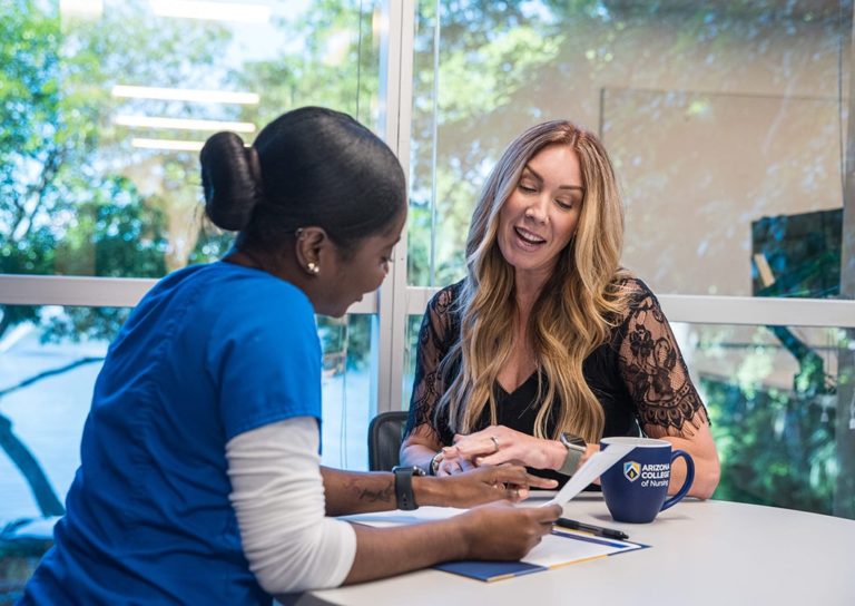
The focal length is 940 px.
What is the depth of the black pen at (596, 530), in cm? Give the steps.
Edges: (555, 521), (628, 537)
Actual span across the view ≈ 12.4 cm
Span in the image = sqrt((628 - 555)^2 + (537 - 521)^2) = 75 px
Distance = focal length * actual span / span in the image = 940 * 12.4 / 75 = 155.4 cm
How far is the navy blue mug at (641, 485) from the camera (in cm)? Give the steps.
Edges: (599, 479), (694, 479)
Actual span across the view ≈ 16.3 cm
Span in the image = 694 - 599 = 95 px
Distance = focal length * actual span / span in the image = 940 * 16.3 / 95 = 161.3 cm
